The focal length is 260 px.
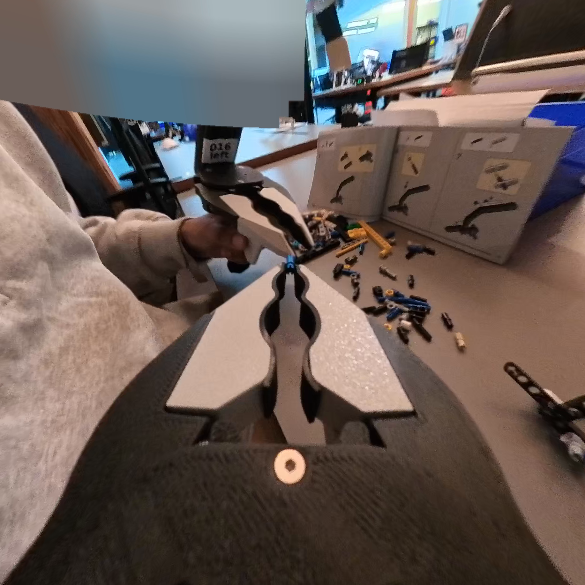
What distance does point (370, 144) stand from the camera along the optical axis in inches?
14.28

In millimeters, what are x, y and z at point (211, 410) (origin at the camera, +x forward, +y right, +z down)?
(64, -20, 29)

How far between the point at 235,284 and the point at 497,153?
32.6 centimetres

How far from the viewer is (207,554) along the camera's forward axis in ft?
0.132

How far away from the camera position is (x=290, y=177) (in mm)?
707

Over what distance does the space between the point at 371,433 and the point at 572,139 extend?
1.258 feet

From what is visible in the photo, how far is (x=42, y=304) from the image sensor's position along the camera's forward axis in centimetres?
17.5

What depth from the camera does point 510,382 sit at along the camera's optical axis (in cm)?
18.6

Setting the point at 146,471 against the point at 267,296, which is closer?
the point at 146,471

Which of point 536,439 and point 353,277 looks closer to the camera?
point 536,439

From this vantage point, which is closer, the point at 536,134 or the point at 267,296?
the point at 267,296

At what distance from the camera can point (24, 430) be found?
132mm

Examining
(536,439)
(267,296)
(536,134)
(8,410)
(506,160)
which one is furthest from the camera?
(506,160)

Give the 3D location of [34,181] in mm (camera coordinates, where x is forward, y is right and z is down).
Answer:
(234, -239, -102)

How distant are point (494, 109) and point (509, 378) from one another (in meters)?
0.263

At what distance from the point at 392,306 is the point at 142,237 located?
30.7 cm

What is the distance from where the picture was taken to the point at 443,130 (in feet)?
0.985

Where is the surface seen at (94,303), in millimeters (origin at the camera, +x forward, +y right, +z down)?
(213, -165, 9)

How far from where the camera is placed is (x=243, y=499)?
0.151 feet

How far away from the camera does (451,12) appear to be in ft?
15.675

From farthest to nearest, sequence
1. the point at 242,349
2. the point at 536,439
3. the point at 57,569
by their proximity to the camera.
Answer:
the point at 536,439, the point at 242,349, the point at 57,569

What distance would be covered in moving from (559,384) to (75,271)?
0.376 metres

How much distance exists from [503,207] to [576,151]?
11.6 cm
